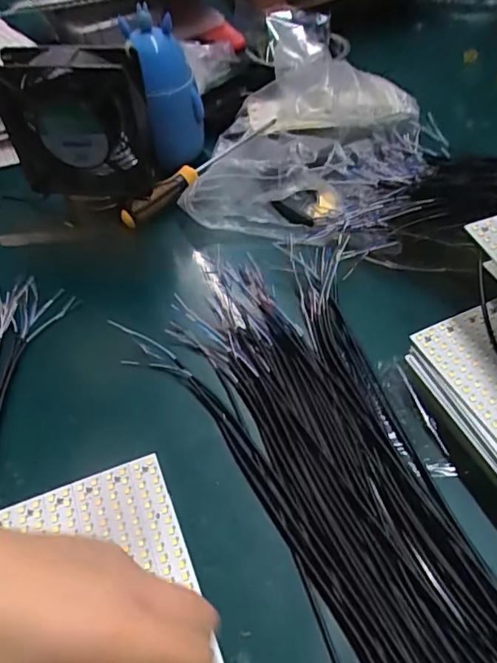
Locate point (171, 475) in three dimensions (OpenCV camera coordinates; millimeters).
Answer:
(-51, 94, 343)

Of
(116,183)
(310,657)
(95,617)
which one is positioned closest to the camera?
(95,617)

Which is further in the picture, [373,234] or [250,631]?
[373,234]

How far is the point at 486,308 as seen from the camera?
0.36 metres

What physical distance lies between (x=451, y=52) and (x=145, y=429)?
0.72 m

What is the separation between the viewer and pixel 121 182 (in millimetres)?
490

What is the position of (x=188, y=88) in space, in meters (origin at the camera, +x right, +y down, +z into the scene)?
(-0.057, -0.234, 0.504)

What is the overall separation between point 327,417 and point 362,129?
30.5cm

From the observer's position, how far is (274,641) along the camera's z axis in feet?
0.93

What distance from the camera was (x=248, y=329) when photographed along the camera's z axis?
408 mm

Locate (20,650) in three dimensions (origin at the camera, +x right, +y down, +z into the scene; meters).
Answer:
(-0.085, 0.119, 0.195)

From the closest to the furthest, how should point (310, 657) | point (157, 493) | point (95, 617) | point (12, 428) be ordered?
point (95, 617), point (310, 657), point (157, 493), point (12, 428)

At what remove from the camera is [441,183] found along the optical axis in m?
0.43

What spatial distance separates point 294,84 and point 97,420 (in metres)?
0.40

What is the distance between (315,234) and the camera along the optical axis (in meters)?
0.47

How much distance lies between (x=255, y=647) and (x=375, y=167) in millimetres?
396

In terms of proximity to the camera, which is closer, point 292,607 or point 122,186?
point 292,607

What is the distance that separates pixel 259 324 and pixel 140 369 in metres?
0.10

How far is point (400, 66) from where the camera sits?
0.77m

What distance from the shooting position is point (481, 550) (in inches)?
12.08

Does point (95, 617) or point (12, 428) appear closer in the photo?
point (95, 617)

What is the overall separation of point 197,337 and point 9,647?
0.25 metres

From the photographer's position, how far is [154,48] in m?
0.51
